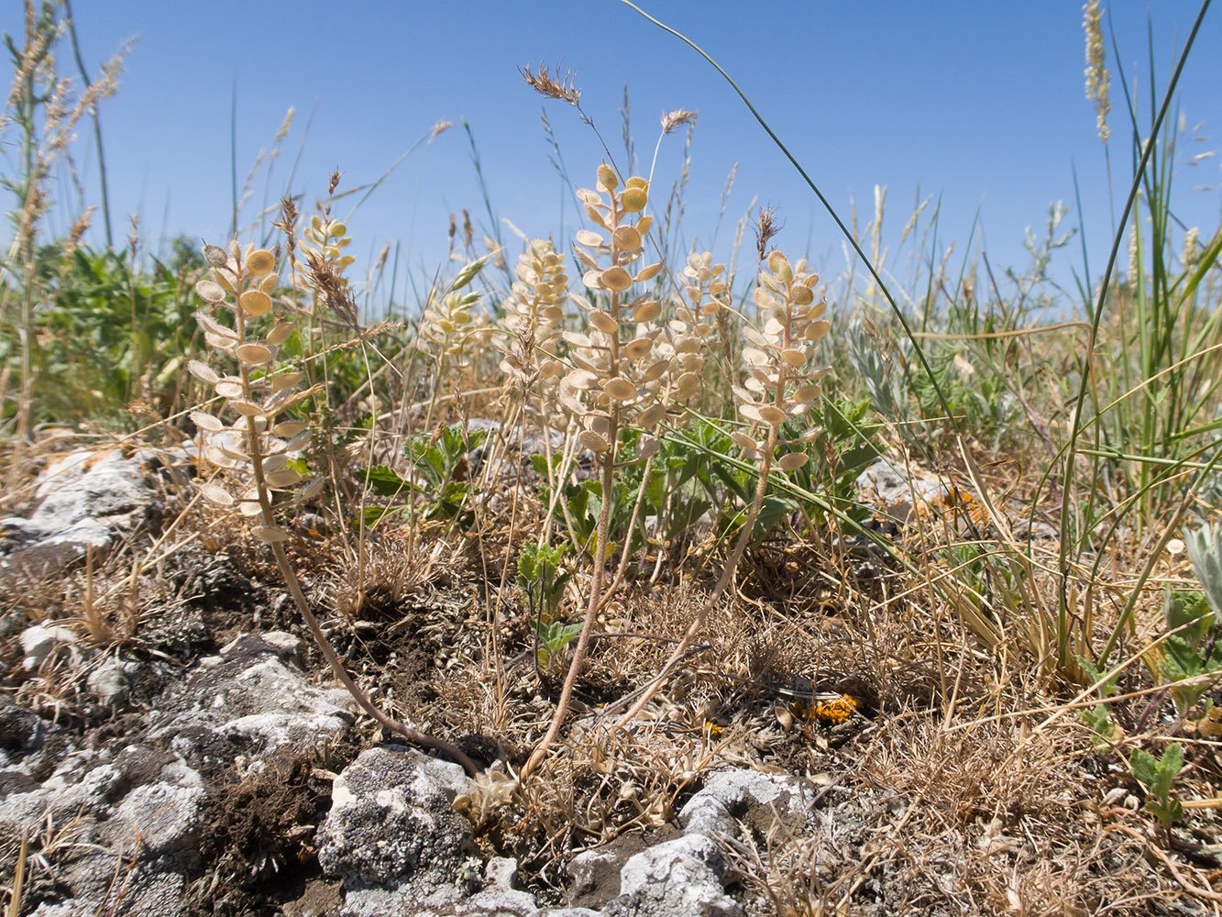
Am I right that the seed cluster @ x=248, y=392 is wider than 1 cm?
Yes
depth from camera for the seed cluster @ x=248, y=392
Approx. 17.4 cm
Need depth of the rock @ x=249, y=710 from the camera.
Approx. 22.4 cm
